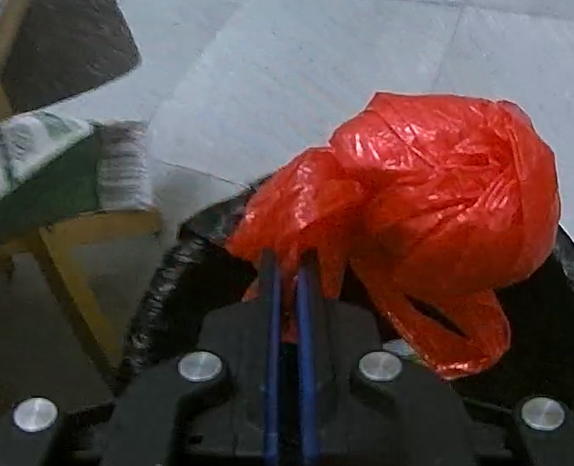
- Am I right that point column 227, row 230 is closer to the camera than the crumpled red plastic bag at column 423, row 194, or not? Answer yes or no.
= No.
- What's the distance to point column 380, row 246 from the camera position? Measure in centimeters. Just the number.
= 10.7
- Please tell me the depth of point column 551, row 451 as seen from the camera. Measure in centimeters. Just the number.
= 6.0
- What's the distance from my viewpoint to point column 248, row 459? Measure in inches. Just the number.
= 2.7
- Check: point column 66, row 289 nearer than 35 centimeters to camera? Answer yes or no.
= No.
